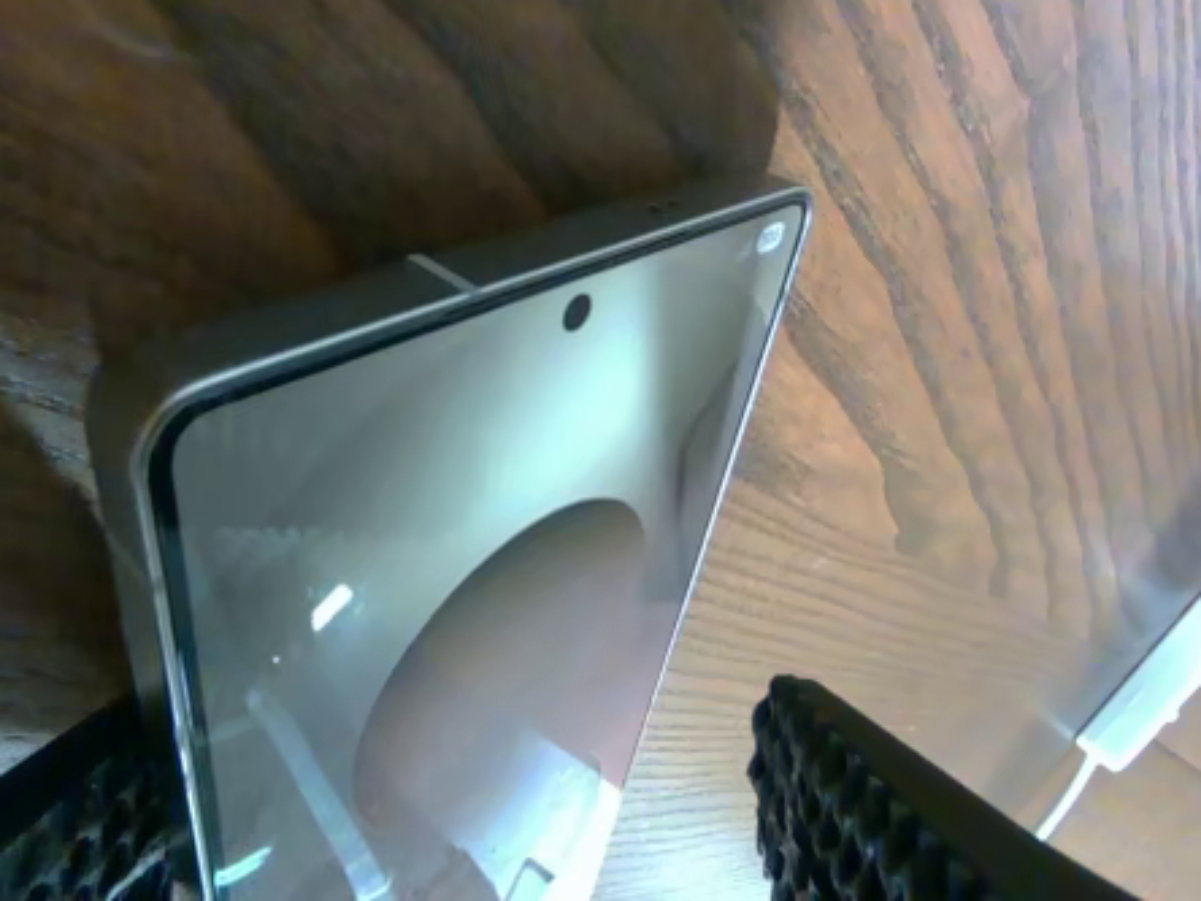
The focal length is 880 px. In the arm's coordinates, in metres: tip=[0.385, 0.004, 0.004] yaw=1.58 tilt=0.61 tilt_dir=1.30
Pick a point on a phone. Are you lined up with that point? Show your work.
Phone: pixel (415, 455)
Going straight down, the gripper lands at: (432, 673)
Error right in the image ≈ -0.003 m
Error up in the image ≈ 0.034 m
Image right, in the arm's axes = (cos(yaw), sin(yaw)) = (cos(1.58), sin(1.58)) = (-0.009, 1.000)
Image up, in the arm's axes = (-sin(yaw), cos(yaw)) = (-1.000, -0.009)
Move = error right × image right + error up × image up = -0.003 × (-0.009, 1.000) + 0.034 × (-1.000, -0.009) = (-0.034, -0.003) m
New position = tip + move = (0.385, 0.004) + (-0.034, -0.003) = (0.351, 0.001) m
Length of the move = √((-0.034)² + (-0.003)²) = 0.034 m
Lined up (within 0.02 m)? 0.034 ≥ 0.02, so no
